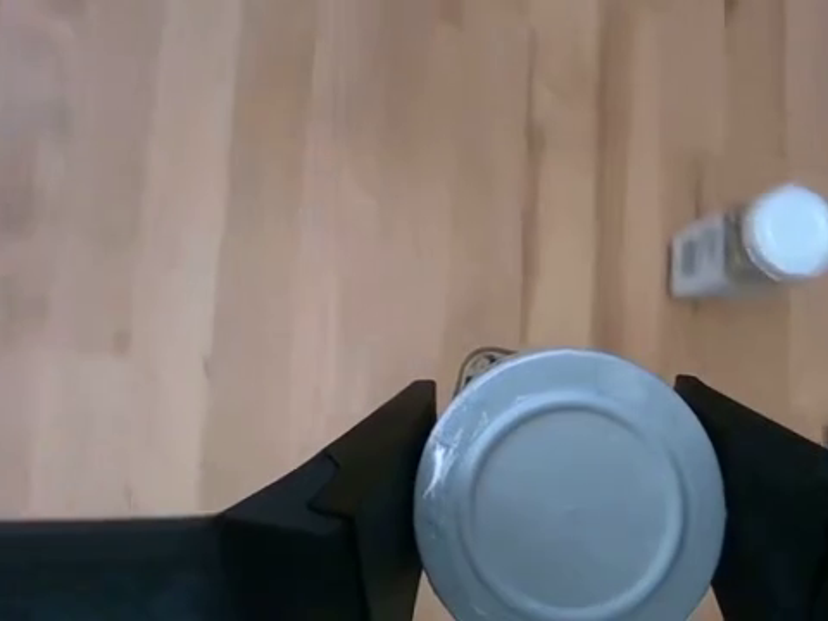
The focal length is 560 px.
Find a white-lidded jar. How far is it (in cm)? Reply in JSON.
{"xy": [768, 244], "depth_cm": 26.7}
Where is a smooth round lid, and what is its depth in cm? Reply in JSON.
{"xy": [568, 501], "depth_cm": 7.8}
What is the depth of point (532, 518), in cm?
7.8
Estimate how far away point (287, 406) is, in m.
0.336
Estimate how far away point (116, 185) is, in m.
0.336
